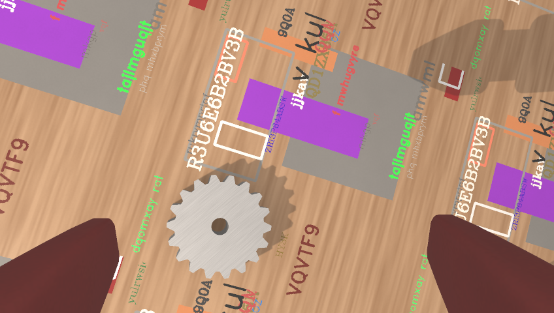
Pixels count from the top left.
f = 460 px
Q: What depth would a depth sensor at the camera report for the point at (449, 193)?
A: 287 millimeters.
Q: Based on this photo, what's the distance between the gear at (223, 242) and the point at (95, 175)?
A: 79 millimeters.
Q: How much distance separates the camera from the gear at (223, 242)?
A: 242 millimeters.
Q: Less than 110 millimeters from the camera: is that where the point at (107, 186) is?
A: No.
Q: How far away does the point at (251, 263) sit from the point where this was shot?
A: 262 millimeters.
